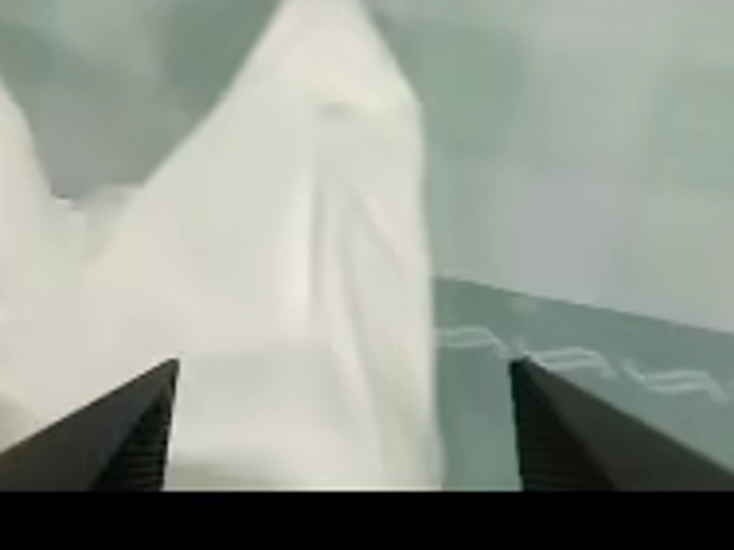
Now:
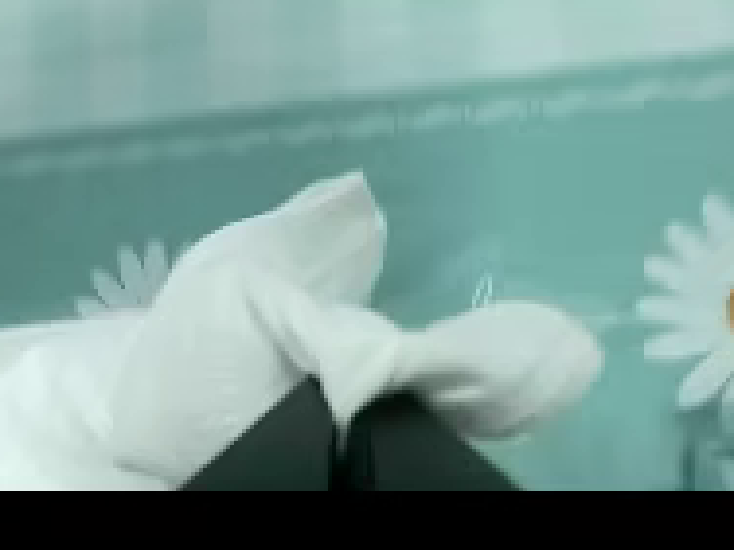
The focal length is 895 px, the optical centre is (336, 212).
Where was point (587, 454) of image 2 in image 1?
out of view
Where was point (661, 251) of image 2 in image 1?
out of view
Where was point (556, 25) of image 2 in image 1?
[591, 233]
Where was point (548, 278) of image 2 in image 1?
out of view
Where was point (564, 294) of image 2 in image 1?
out of view
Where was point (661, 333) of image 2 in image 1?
out of view
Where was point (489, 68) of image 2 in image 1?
[468, 270]
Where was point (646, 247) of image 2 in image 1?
out of view
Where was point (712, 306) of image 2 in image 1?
out of view
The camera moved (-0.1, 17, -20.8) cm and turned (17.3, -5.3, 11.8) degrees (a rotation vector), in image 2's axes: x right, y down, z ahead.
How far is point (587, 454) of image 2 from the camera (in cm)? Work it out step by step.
Match in image 1: out of view, so can't triangulate
Estimated depth ≈ 43.8 cm
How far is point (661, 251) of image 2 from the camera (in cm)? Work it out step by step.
Match in image 1: out of view, so can't triangulate
Estimated depth ≈ 43.9 cm
